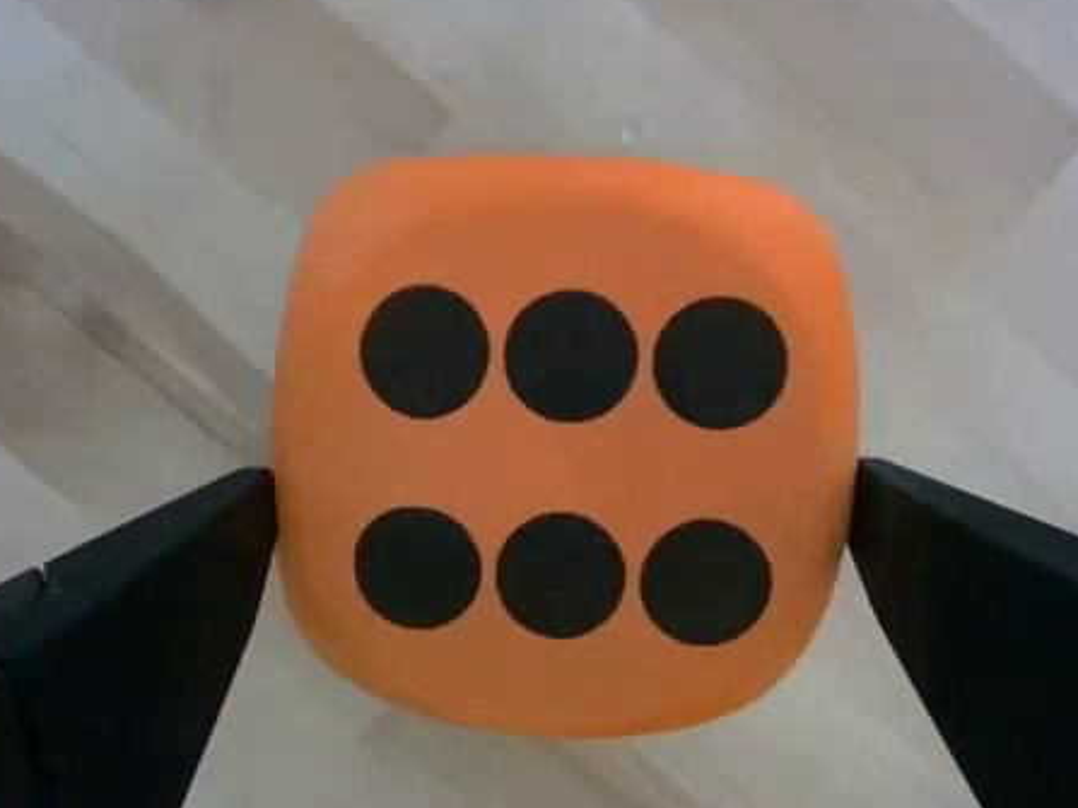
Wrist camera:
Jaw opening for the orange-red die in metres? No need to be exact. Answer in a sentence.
Measured across, the orange-red die comes to 0.08 metres.
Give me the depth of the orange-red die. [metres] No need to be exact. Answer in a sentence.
The camera sees the orange-red die at a depth of 0.10 metres.
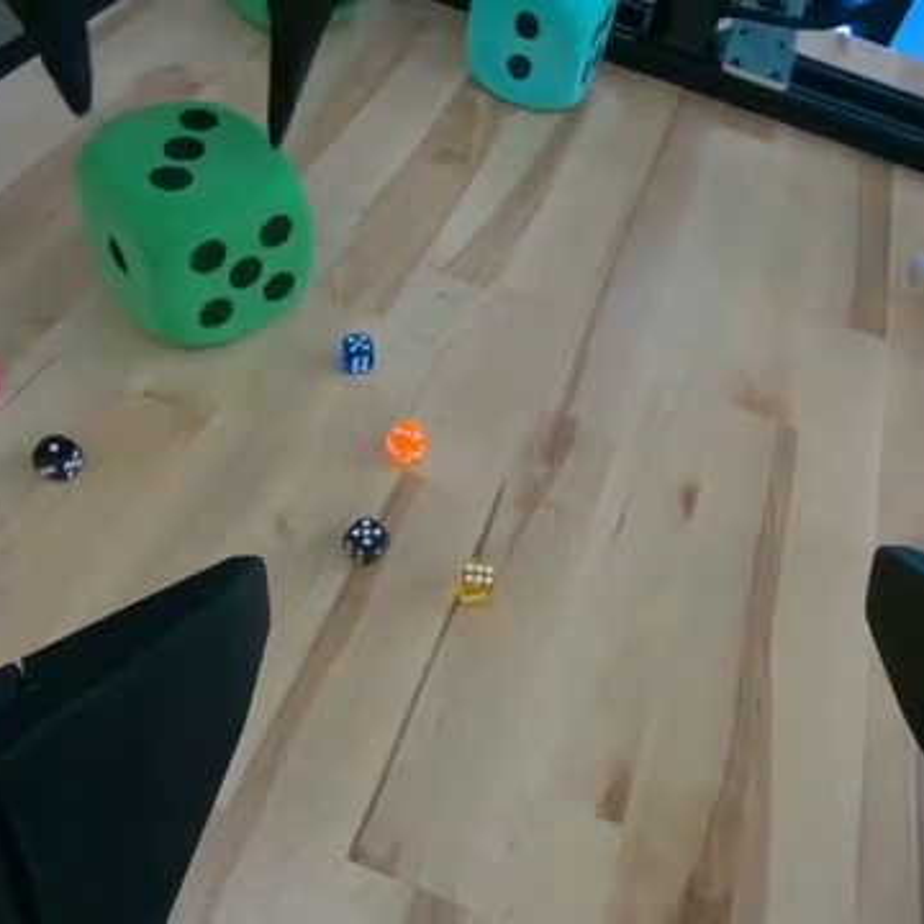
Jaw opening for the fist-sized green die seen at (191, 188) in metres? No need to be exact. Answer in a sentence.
Measured across, the fist-sized green die seen at (191, 188) comes to 0.09 metres.
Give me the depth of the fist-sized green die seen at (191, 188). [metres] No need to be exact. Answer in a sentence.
The camera sees the fist-sized green die seen at (191, 188) at a depth of 0.34 metres.
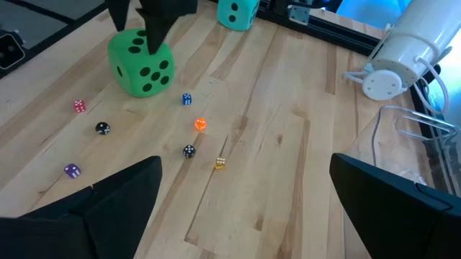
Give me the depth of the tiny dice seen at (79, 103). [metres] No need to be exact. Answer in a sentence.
The camera sees the tiny dice seen at (79, 103) at a depth of 0.35 metres.
